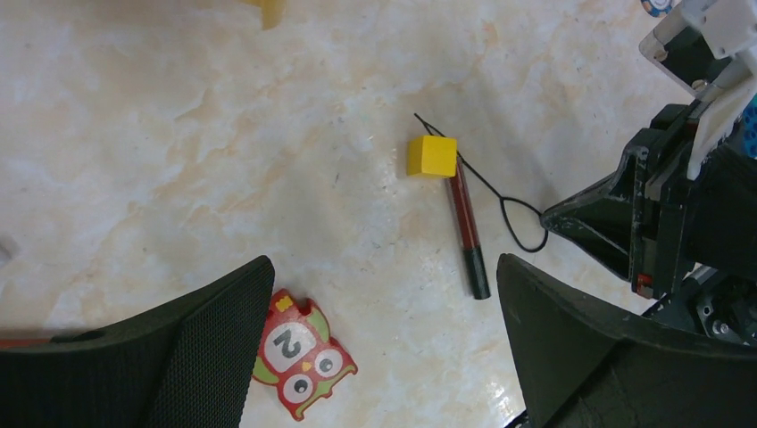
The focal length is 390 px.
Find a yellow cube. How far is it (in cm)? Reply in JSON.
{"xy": [432, 155], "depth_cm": 25.1}
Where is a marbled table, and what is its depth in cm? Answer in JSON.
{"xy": [178, 134], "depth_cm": 22.8}
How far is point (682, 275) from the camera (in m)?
0.21
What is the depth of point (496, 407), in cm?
29.7
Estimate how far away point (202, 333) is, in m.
0.09
